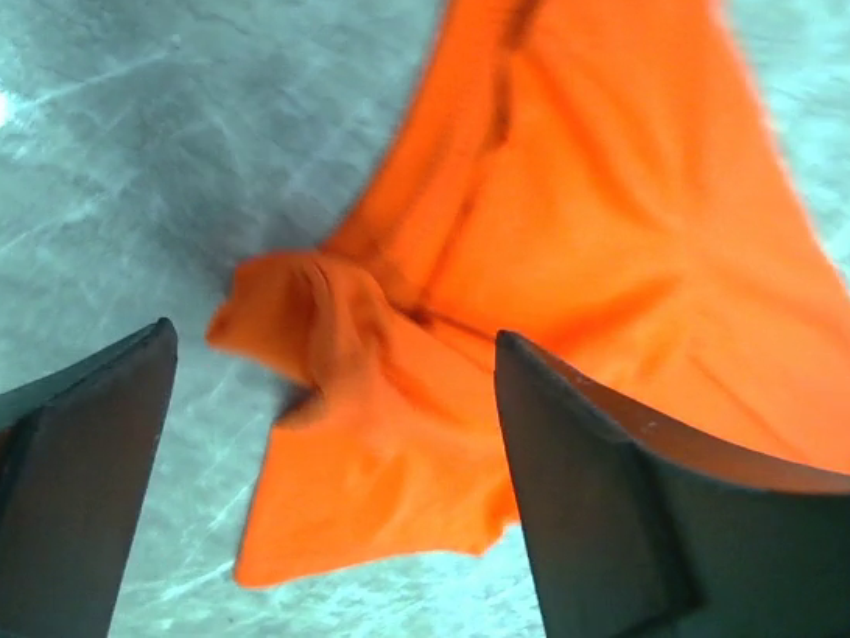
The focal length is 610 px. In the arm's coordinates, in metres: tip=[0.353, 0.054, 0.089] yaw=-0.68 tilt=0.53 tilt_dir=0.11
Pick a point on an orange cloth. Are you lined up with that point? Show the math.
Orange cloth: at (579, 193)
Where the gripper would land: (255, 214)
Offset right in the image ≈ 0.135 m
Offset up in the image ≈ -0.008 m, after correcting for the viewing angle (in raw pixels, the point is above the landing spot)
Image right, in the arm's axes = (cos(yaw), sin(yaw)) = (cos(-0.68), sin(-0.68)) = (0.778, -0.629)
Image up, in the arm's axes = (-sin(yaw), cos(yaw)) = (0.629, 0.778)
Move = offset right × image right + offset up × image up = 0.135 × (0.778, -0.629) + (-0.008) × (0.629, 0.778) = (0.100, -0.091) m
New position = tip + move = (0.353, 0.054) + (0.100, -0.091) = (0.453, -0.037) m
Length of the move = √(0.100² + (-0.091)²) = 0.135 m
Lined up (within 0.02 m)? 0.135 ≥ 0.02, so no
